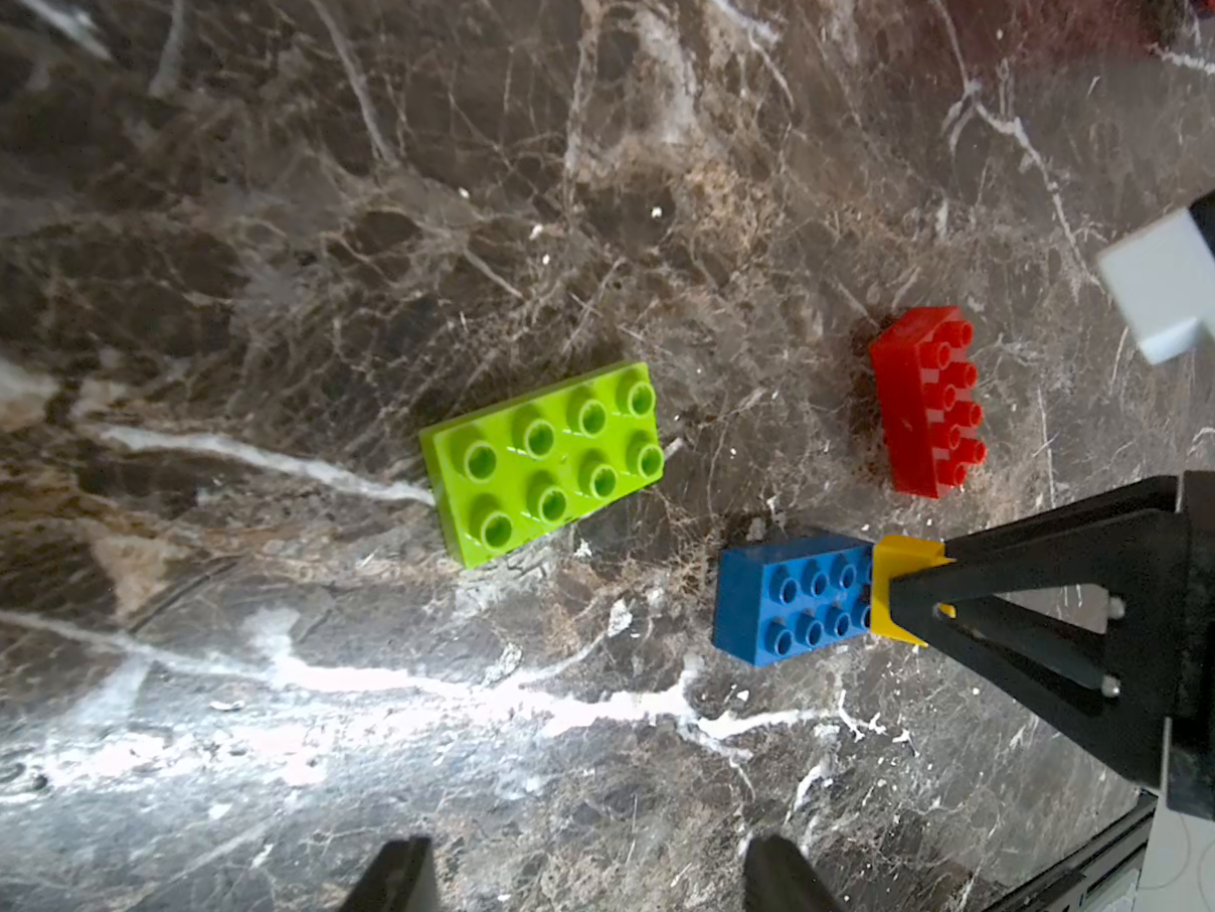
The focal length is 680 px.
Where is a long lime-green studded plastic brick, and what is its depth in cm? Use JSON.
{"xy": [557, 451], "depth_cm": 16.9}
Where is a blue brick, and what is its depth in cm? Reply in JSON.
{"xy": [778, 619], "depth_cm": 22.1}
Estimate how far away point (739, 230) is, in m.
0.21
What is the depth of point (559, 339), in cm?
17.7
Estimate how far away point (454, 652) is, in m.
0.17
